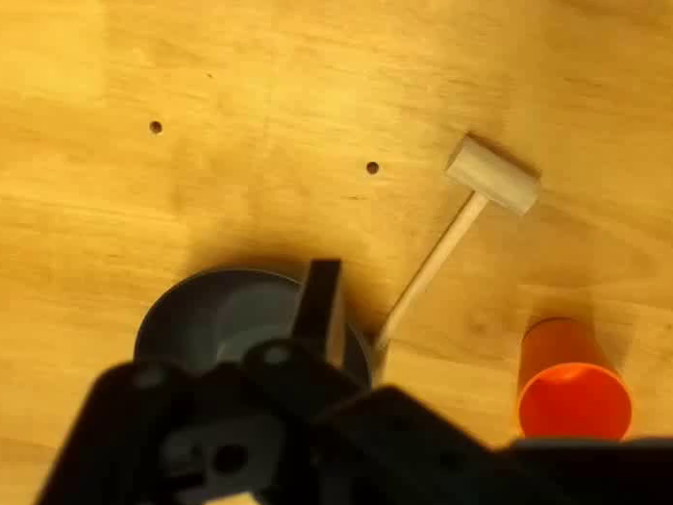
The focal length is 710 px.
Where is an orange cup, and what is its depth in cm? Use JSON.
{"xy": [575, 403], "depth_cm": 52.8}
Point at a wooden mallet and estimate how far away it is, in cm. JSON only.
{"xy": [498, 180], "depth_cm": 47.4}
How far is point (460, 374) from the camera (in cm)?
55.9
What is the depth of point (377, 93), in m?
0.49
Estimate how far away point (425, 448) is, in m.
0.09
